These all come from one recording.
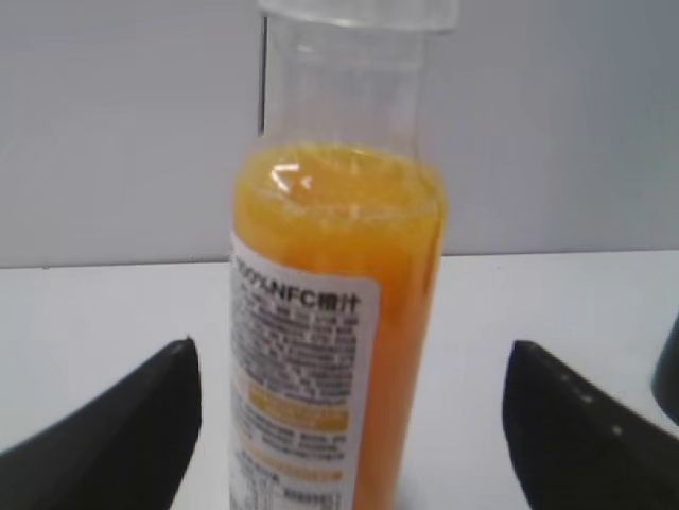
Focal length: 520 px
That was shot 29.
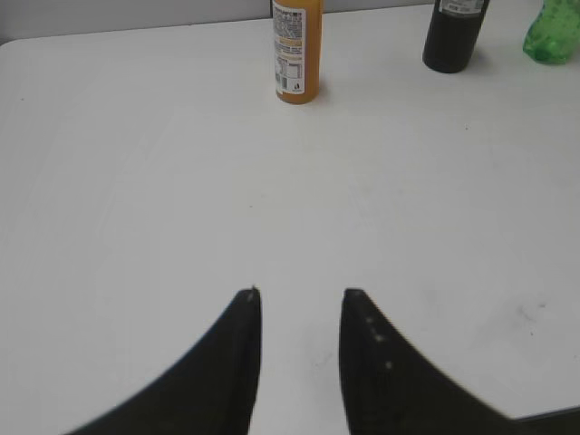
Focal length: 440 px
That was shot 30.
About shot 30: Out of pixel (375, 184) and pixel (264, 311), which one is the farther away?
pixel (375, 184)
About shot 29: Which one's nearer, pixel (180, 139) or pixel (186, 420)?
pixel (186, 420)
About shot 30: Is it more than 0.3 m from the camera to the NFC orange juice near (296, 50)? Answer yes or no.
Yes.
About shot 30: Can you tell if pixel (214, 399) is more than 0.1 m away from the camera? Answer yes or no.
No.
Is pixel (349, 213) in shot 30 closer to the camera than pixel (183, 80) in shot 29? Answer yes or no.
No.
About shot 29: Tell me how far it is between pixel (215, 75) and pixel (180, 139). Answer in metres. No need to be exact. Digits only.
0.04
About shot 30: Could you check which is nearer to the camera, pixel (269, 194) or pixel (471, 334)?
pixel (471, 334)
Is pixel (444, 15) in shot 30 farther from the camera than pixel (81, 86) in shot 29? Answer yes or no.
Yes.
